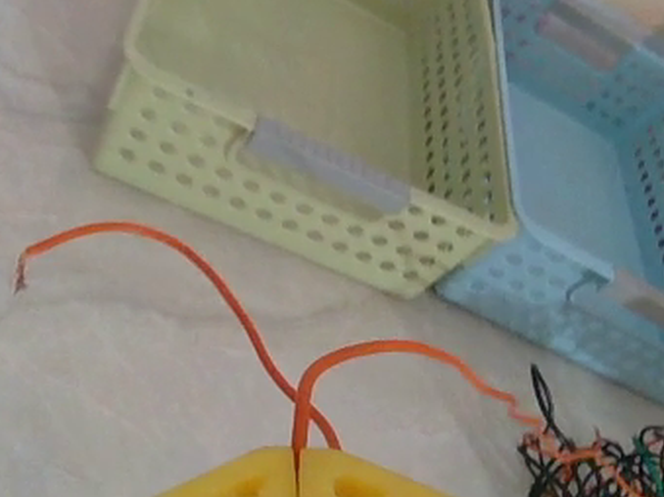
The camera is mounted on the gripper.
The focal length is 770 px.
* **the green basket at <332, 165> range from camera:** 34 centimetres
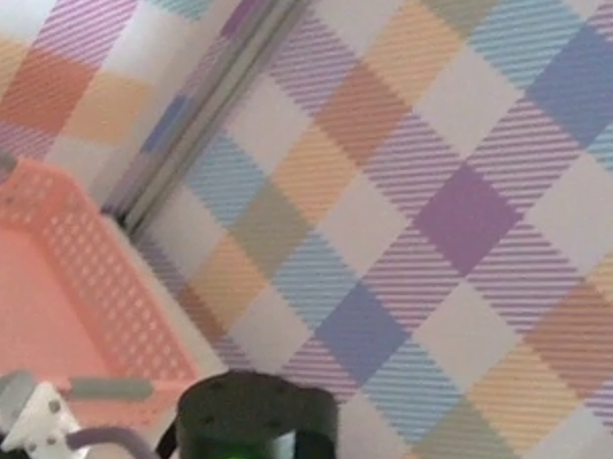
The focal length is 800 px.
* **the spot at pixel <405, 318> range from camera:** 87 centimetres
